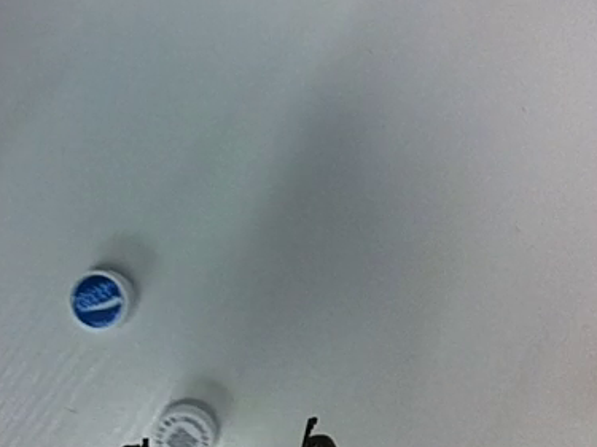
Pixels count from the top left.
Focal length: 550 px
Relative to the camera, the table at pixel [365, 46] sits at a depth of 0.28 metres.
The point at [145, 334] is at a depth of 0.25 metres.
Measured from the camera, the point at [360, 177] is 0.27 metres away.
A straight line from the point at [360, 177] to the table at pixel [365, 46] would be 0.07 metres long.
Looking through the camera, the point at [343, 171] is about 0.27 metres away.
Seen from the camera, the point at [177, 347] lies at a depth of 0.25 metres.
The direct distance between the point at [145, 334] and the point at [142, 194] works out to 0.07 metres.
The point at [142, 194] lies at roughly 0.26 metres from the camera.
